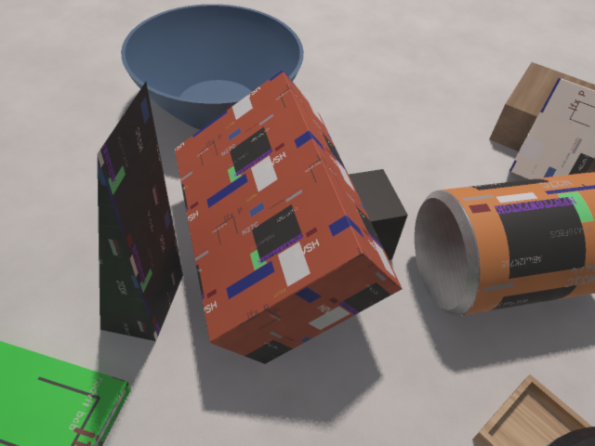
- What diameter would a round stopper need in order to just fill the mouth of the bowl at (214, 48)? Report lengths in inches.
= 5
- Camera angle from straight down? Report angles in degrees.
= 40
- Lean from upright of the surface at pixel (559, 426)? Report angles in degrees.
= 90
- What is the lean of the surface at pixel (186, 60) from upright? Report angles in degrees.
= 37
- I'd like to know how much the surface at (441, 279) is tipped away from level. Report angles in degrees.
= 90
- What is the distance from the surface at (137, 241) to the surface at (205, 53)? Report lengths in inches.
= 10
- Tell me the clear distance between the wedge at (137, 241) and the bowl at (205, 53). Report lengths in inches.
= 4
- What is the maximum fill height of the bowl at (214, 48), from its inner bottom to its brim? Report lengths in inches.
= 2
